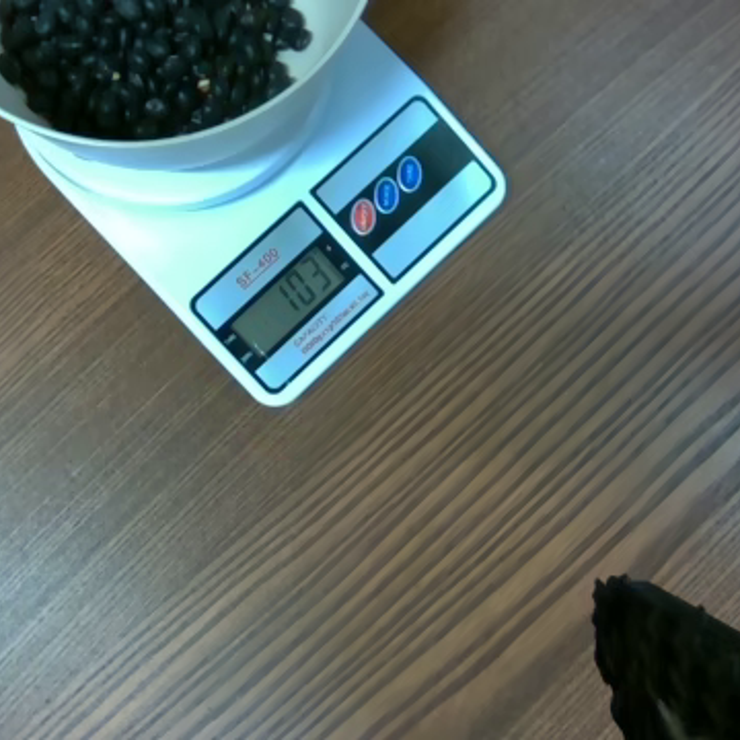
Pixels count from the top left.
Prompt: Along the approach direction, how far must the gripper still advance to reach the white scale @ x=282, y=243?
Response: 21.7 cm

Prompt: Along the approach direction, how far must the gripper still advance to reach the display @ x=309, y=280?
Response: 21.1 cm

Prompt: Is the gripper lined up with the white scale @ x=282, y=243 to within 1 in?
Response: yes

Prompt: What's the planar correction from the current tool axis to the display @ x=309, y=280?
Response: right by 0.2 cm, down by 2.1 cm

